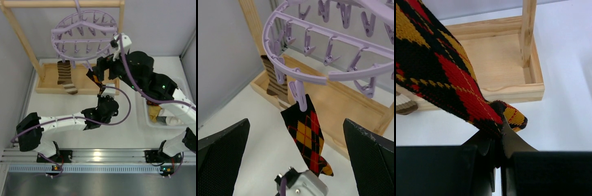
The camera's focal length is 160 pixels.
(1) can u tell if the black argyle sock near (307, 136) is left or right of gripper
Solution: Right
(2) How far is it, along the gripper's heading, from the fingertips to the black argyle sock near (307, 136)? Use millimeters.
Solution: 61 mm
